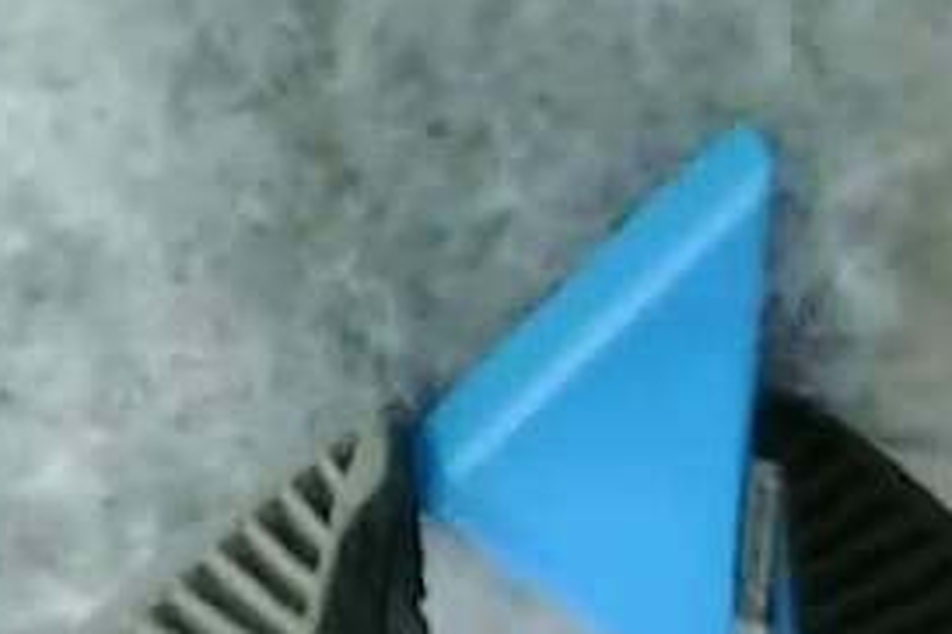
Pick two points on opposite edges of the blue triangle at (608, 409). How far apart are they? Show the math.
Actual size ≈ 2.3 cm
Endpoints: (442, 396), (752, 421)
Apparent size = √((752 − 442)² + (421 − 396)²) = 311 px
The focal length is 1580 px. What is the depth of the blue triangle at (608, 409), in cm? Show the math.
Distance from the camera = focal length × actual size ÷ apparent size = 1580 × 2.3 ÷ 311 = 11.7 cm
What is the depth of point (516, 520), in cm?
11.4
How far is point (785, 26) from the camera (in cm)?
10.2
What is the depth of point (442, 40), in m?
0.103
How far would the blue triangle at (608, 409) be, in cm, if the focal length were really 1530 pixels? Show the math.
Distance from the camera = focal length × actual size ÷ apparent size = 1530 × 2.3 ÷ 311 = 11.3 cm
